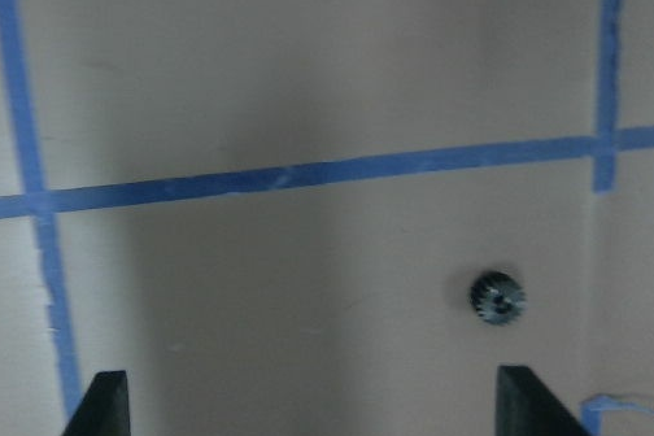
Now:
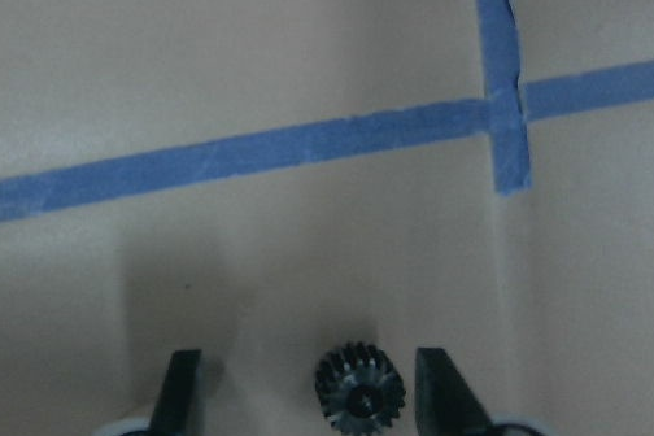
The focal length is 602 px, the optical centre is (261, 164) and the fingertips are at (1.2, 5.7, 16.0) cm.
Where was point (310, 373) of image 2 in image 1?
[469, 286]
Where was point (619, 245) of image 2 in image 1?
out of view
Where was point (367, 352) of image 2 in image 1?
[505, 277]
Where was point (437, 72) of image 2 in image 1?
[567, 119]
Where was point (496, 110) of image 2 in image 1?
[598, 144]
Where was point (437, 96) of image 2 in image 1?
[564, 133]
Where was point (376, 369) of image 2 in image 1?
[511, 286]
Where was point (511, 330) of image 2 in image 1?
[589, 274]
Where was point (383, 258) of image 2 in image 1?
[519, 224]
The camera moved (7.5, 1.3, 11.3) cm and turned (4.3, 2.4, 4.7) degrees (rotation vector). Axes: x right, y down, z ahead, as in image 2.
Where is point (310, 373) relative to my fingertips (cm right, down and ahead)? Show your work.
Same point in image 1: (469, 286)
Lens distortion: small
Corrected for the turn = (469, 286) rotated by (-4.3, -2.4, -4.7) degrees = (456, 315)
Shift in x = 456 − 310 = 146 px
Pixels from centre = 456 − 261 = 195 px
Depth = (focal length × move right − pixels from centre × move ahead) / shift = (602 × 7.5 − 195 × 11.3) / 146 = (4515 − 2203.5) / 146 = 2311.5 / 146 = 15.8 cm
Right of the camera = (x − centre x) × depth / focal length = (310 − 261) × 15.8 / 602 = 1.3 cm
Down from the camera = (y − centre y) × depth / focal length = (373 − 164) × 15.8 / 602 = 5.5 cm
From the fingertips = (right, down, depth) − fingertips = (1.3, 5.5, 15.8) − (1.2, 5.7, 16.0) = (0.1, -0.2, -0.2) cm
Between the fingers? yes
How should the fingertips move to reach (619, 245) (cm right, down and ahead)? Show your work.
Same point in image 1: out of view, so can't triangulate
Estimated depth ≈ 16.3 cm
Right of the camera = (x − centre x) × depth / focal length = (619 − 261) × 16.3 / 602 = 9.7 cm
Down from the camera = (y − centre y) × depth / focal length = (245 − 164) × 16.3 / 602 = 2.2 cm
From the fingertips = (right, down, depth) − fingertips = (9.7, 2.2, 16.3) − (1.2, 5.7, 16.0) = (8.5, -3.5, 0.3) cm
Between the fingers? no
